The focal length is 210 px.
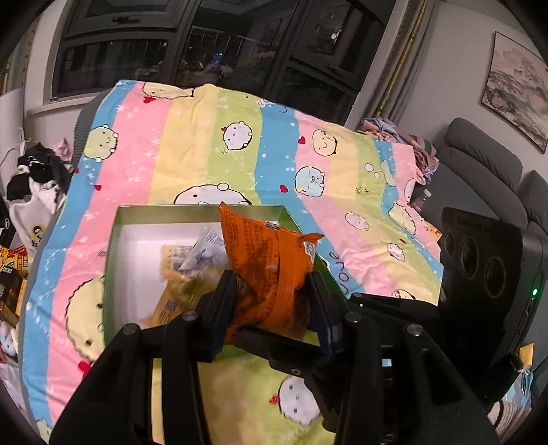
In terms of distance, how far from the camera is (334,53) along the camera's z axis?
3.365 feet

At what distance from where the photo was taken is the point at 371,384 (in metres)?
0.04

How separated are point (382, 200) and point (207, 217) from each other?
0.63 m

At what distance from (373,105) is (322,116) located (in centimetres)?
41.4

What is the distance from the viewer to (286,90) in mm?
1124

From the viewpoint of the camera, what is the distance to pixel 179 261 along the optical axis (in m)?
0.26

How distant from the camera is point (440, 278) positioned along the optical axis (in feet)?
1.59

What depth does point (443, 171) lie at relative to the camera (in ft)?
2.62

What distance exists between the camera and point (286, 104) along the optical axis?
3.953 ft

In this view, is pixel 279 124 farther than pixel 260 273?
Yes

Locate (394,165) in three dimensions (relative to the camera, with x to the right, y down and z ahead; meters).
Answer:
(0.484, -0.236, 0.732)

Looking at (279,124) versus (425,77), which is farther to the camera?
(425,77)

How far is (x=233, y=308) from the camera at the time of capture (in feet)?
0.34

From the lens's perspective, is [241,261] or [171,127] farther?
[171,127]

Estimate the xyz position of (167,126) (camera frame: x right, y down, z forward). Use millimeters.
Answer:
(-237, -215, 384)

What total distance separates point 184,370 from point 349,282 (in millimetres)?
361

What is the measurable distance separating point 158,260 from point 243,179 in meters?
0.30

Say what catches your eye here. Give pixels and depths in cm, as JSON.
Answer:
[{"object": "orange snack packet", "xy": [271, 267], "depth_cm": 10.8}, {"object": "striped cartoon blanket", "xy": [206, 144], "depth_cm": 43.7}, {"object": "green box", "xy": [113, 246], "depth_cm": 19.5}]
